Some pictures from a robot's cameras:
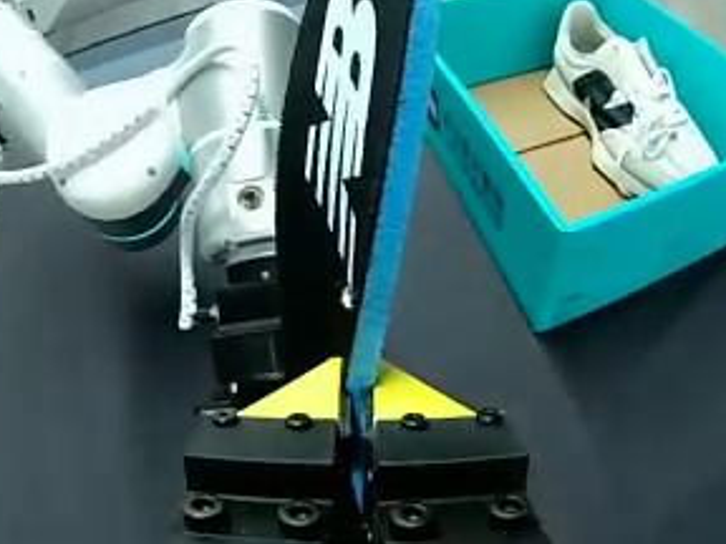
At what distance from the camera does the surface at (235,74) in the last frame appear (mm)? Approx. 332 mm.
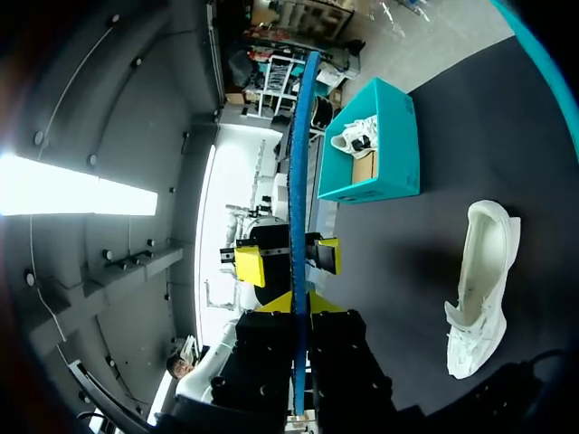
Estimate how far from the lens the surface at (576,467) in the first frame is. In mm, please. Approx. 368 mm.
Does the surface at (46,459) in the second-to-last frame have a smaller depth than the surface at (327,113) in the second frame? Yes.
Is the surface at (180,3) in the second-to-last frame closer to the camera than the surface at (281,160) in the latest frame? Yes.
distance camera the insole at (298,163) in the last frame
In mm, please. Approx. 80 mm.
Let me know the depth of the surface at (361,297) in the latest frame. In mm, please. Approx. 576 mm.
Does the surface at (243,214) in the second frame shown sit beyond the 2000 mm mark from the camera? No.
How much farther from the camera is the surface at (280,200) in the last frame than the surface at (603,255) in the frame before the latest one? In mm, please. 1643 mm.
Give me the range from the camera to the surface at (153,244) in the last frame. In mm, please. Approx. 3101 mm.
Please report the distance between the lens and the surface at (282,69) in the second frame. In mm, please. Approx. 2490 mm.
